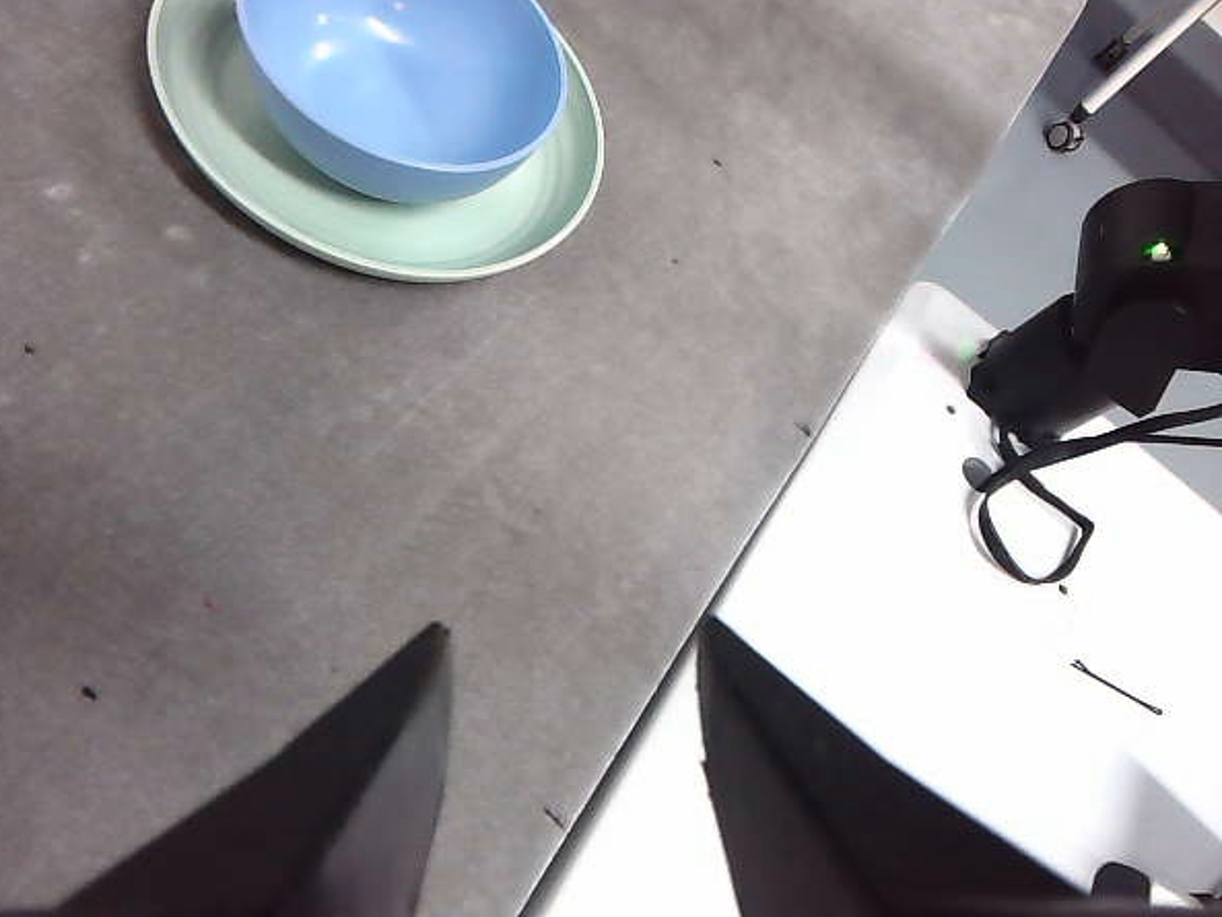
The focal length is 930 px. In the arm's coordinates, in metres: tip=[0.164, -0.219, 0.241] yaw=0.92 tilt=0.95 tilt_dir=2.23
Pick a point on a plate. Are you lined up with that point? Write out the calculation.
Plate: pixel (524, 217)
Where the gripper would land if it went straight down: (352, 852)
Error right in the picture ≈ 0.043 m
Error up in the picture ≈ 0.270 m
Picture right, in the arm's axes = (cos(yaw), sin(yaw)) = (cos(0.92), sin(0.92)) = (0.606, 0.796)
Picture up, in the arm's axes = (-sin(yaw), cos(yaw)) = (-0.796, 0.606)
Move = error right * picture right + error up * picture up = 0.043 * (0.606, 0.796) + 0.270 * (-0.796, 0.606) = (-0.189, 0.198) m
Target = tip + move = (0.164, -0.219) + (-0.189, 0.198) = (-0.025, -0.021) m
Length of the move = sqrt((-0.189)^2 + 0.198^2) = 0.274 m
Lined up (within 0.02 m)? 0.274 >= 0.02, so no
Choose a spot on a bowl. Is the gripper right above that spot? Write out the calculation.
Bowl: pixel (402, 54)
Where the gripper would land if it went straight down: (352, 852)
Error right in the picture ≈ -0.022 m, ignoring height (the point only appears right of the landing spot because of the viewpoint)
Error up in the picture ≈ 0.340 m
Picture right, in the arm's axes = (cos(yaw), sin(yaw)) = (cos(0.92), sin(0.92)) = (0.606, 0.796)
Picture up, in the arm's axes = (-sin(yaw), cos(yaw)) = (-0.796, 0.606)
Move = error right * picture right + error up * picture up = -0.022 * (0.606, 0.796) + 0.340 * (-0.796, 0.606) = (-0.284, 0.189) m
Target = tip + move = (0.164, -0.219) + (-0.284, 0.189) = (-0.120, -0.030) m
Length of the move = sqrt((-0.284)^2 + 0.189^2) = 0.341 m
Lined up (within 0.02 m)? 0.341 >= 0.02, so no
